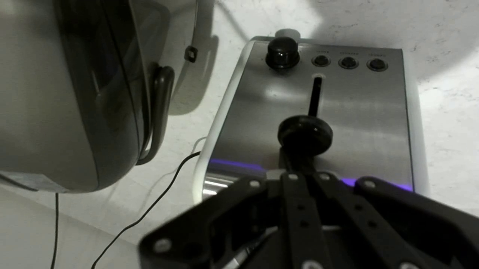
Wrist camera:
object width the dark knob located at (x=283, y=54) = 0.026 m
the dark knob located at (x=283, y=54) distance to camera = 0.229 m
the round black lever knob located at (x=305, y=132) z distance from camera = 0.161 m
